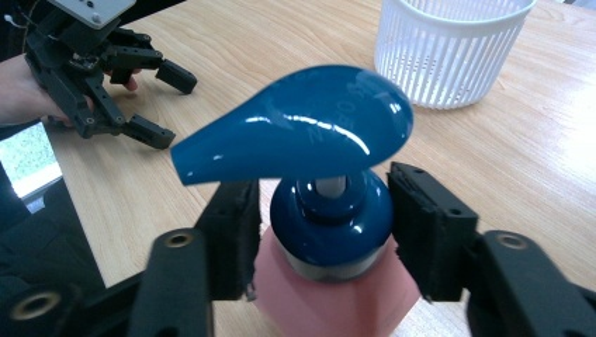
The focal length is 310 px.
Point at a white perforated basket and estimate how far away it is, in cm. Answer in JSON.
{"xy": [446, 38], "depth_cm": 22.6}
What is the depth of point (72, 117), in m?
0.245
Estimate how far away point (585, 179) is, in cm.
23.3
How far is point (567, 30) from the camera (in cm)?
35.9
